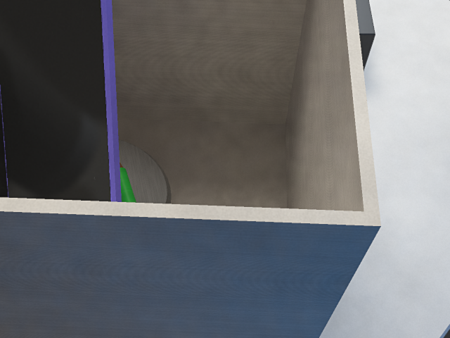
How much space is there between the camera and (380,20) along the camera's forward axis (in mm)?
533

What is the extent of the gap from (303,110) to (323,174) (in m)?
0.092

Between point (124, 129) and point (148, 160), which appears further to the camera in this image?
point (124, 129)

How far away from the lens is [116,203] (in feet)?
0.601

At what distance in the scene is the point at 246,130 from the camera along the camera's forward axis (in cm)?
46.3

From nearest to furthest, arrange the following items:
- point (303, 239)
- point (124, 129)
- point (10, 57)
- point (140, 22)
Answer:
1. point (303, 239)
2. point (10, 57)
3. point (140, 22)
4. point (124, 129)

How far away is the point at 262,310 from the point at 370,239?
83 millimetres

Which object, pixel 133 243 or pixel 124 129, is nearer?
pixel 133 243

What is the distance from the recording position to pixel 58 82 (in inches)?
11.41

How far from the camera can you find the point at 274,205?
428 millimetres

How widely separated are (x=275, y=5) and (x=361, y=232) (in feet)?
0.702

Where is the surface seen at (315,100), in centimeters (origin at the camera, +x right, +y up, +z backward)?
(4.7, 3.6, -30.1)

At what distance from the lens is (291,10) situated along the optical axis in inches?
14.30

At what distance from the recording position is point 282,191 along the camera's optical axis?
0.434 m

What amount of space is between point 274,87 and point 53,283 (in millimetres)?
244

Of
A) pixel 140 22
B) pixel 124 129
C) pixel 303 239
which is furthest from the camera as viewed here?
pixel 124 129

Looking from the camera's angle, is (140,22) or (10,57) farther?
(140,22)

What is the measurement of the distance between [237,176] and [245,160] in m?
0.016

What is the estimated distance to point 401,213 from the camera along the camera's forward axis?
429 mm

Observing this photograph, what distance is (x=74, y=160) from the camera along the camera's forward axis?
29.3 centimetres

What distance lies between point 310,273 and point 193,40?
22.0 centimetres

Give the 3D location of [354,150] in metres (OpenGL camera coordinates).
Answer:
(0.045, 0.007, -0.201)

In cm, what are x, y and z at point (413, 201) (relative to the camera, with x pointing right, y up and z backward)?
(14.2, -2.4, -43.5)
